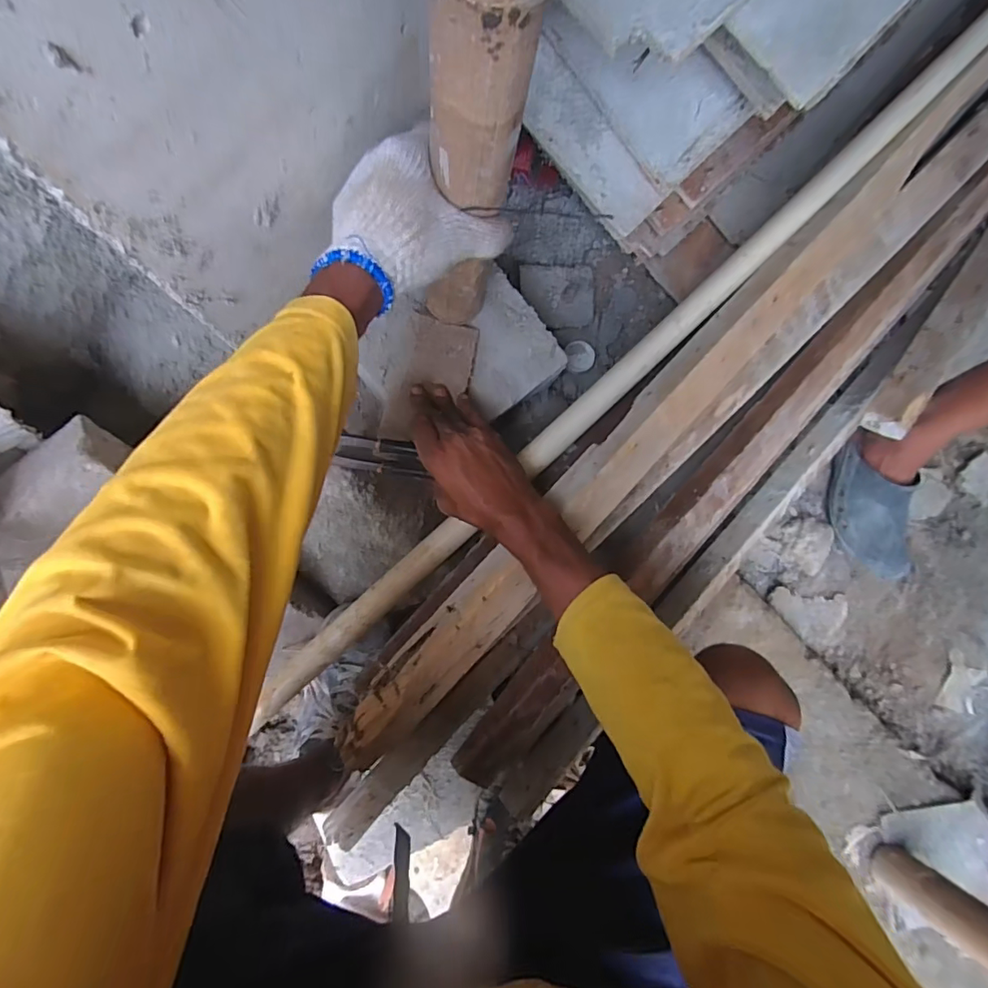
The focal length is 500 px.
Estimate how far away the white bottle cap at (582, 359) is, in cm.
72.1
